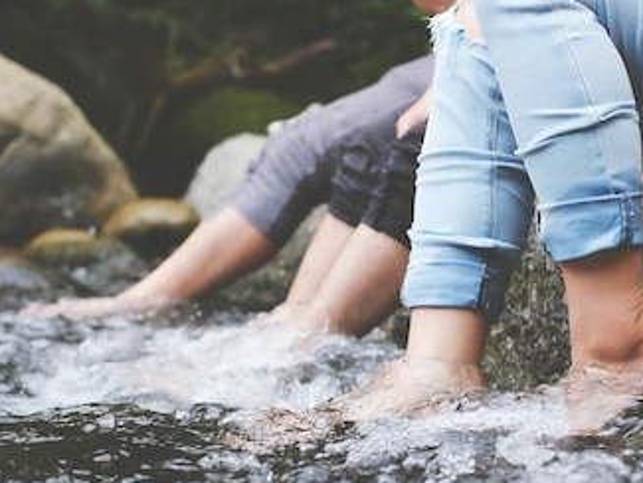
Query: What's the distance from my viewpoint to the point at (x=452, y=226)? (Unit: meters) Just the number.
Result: 2.22
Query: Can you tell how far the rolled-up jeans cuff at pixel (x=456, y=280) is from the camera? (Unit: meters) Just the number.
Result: 2.21
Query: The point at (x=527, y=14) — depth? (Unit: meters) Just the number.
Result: 2.05
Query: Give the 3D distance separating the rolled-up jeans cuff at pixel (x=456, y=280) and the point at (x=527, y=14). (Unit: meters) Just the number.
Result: 0.35
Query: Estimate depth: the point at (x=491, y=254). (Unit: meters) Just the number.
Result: 2.22
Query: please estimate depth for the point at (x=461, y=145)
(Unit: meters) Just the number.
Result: 2.23
